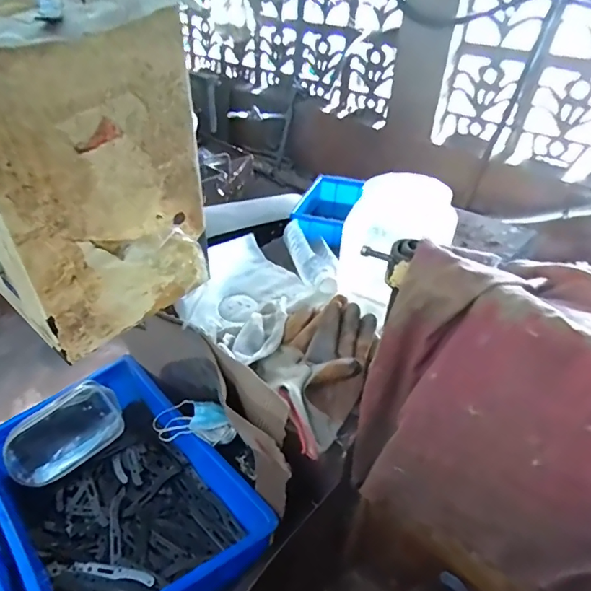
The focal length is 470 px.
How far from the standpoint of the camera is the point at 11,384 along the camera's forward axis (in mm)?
1768

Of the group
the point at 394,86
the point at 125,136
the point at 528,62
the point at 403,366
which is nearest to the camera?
the point at 125,136

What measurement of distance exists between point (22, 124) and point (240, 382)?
1.163ft

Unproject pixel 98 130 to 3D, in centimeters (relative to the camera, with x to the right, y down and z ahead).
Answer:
(-16.4, -13.5, 37.8)

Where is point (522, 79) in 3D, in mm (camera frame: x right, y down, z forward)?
(895, -864, 2120)

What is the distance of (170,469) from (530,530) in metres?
0.539

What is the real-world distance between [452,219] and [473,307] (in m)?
0.327

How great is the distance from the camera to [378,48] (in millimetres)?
2527

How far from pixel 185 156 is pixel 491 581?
0.484 m

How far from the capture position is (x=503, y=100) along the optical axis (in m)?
2.215

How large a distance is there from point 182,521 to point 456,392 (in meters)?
0.473

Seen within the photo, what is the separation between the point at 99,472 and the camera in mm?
751

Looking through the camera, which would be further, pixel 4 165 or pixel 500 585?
pixel 500 585

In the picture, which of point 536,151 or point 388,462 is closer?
point 388,462

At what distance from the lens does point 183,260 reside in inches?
20.51

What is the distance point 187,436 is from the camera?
68.7cm

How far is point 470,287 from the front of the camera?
0.457 m

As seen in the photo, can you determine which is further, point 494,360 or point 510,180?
point 510,180

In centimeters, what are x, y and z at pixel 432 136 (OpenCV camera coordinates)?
(64.4, -76.5, 247.1)

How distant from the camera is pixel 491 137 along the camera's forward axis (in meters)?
2.299

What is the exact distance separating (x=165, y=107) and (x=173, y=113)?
1.0 centimetres

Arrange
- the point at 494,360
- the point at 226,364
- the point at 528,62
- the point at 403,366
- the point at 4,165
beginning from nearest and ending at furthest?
the point at 4,165 < the point at 494,360 < the point at 403,366 < the point at 226,364 < the point at 528,62

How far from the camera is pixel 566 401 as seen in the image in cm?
41.3
